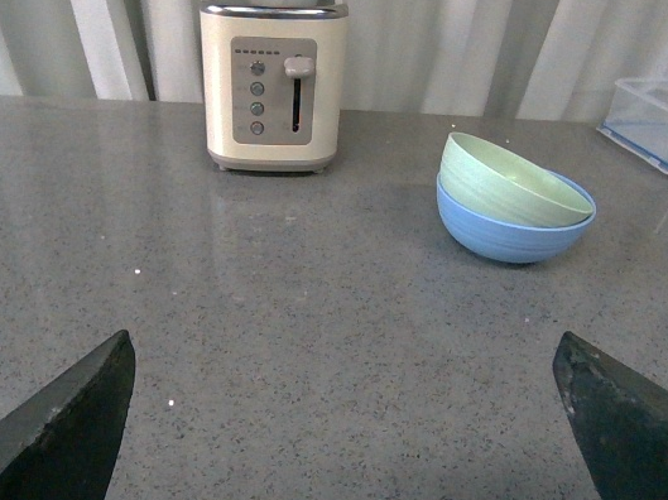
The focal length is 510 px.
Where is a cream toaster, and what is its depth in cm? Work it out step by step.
Position in the image: (272, 33)
Endpoints: (204, 73), (343, 77)
Size in the image = sqrt((343 - 204)^2 + (77 - 73)^2) = 139 px
True size: about 14.3 cm
Depth = focal length * true size / size in the image = 510 * 14.3 / 139 = 52.5 cm
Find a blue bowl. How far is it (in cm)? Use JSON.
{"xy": [501, 241], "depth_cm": 41.3}
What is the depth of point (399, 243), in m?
0.471
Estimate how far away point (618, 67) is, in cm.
75.1
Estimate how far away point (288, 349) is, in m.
0.350
